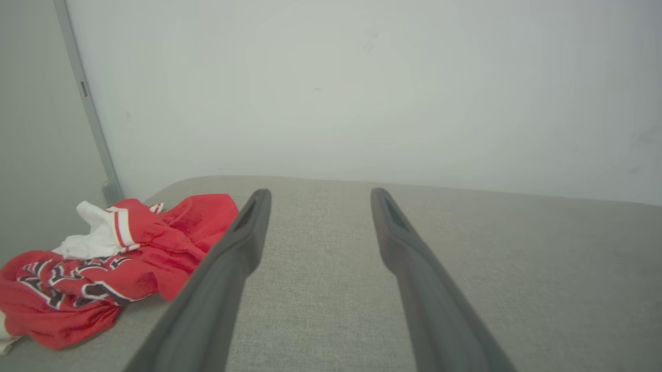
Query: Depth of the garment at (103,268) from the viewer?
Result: Estimated at 22.4 centimeters.
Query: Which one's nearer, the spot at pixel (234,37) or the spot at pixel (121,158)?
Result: The spot at pixel (234,37) is nearer the lens.
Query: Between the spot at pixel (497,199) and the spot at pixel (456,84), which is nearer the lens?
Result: The spot at pixel (497,199), it seems.
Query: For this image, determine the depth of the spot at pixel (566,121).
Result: Approximately 58.9 centimeters.
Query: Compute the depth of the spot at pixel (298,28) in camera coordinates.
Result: 54.9 centimeters.
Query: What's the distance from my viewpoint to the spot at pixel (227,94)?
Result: It's 61.9 centimeters away.
